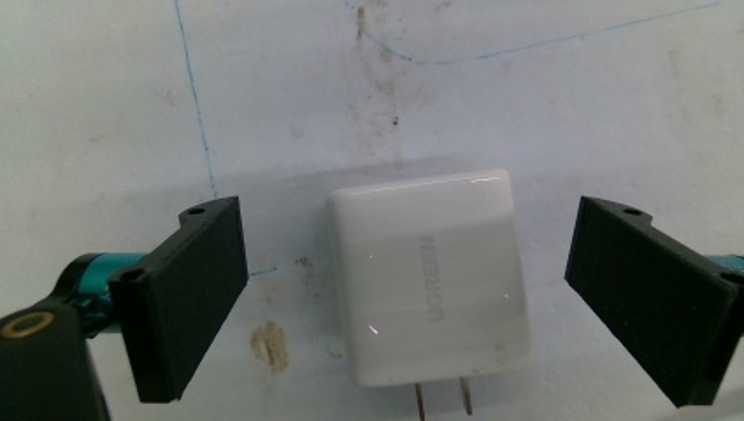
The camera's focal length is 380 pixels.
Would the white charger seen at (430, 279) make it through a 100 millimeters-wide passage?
yes
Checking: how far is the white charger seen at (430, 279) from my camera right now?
9.3 centimeters.
